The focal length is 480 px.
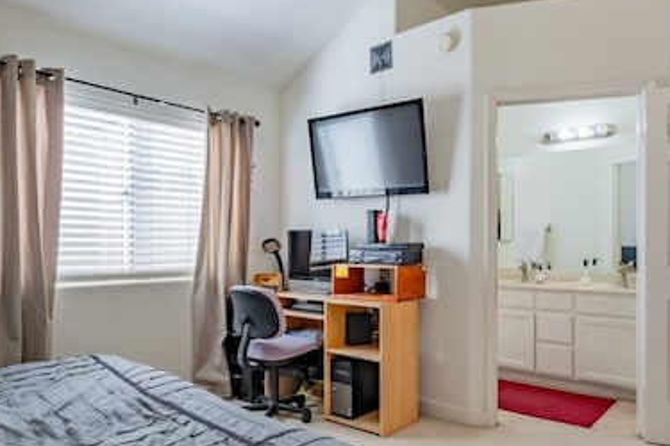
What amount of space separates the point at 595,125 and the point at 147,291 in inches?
153

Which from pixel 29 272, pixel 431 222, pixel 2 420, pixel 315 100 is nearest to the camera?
pixel 2 420

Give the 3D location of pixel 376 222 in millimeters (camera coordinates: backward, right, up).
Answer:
(-3446, 303, -3)

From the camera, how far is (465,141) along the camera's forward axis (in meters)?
3.13

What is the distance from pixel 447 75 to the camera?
10.6ft

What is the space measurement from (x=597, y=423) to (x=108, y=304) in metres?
3.34

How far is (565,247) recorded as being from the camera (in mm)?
4273

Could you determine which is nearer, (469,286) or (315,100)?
(469,286)

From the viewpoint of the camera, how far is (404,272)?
3.10m

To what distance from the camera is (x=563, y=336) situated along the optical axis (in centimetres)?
373

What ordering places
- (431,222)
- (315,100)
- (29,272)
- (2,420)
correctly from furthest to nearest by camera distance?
(315,100) → (431,222) → (29,272) → (2,420)

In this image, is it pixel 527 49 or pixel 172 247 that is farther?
pixel 172 247

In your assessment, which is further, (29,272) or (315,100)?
(315,100)

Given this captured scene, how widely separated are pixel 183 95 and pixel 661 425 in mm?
3843

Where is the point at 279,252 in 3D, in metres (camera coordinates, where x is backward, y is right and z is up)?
(-4.12, -0.47, -0.26)

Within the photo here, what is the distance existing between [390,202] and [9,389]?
2.47m

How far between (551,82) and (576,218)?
1.73m

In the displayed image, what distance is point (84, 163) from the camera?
10.5 feet

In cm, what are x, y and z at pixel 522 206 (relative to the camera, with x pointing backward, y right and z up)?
(-453, 181, 15)

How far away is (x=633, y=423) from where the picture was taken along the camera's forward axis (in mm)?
3012

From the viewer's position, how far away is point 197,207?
374 centimetres

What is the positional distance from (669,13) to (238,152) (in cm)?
295

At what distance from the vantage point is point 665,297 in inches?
106
